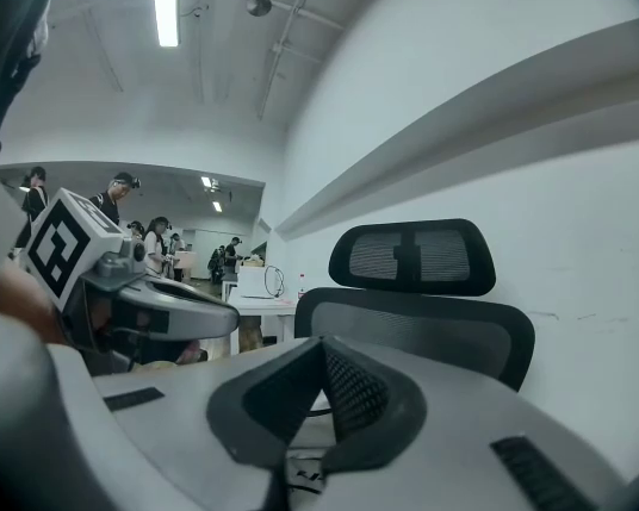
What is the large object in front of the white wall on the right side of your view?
It is a black office chair with a mesh back and a headrest.
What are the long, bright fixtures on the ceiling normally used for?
Lighting the room
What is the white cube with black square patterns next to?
The cube is next to a grey and white gripper device on the left.
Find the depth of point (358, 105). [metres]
0.65 m.
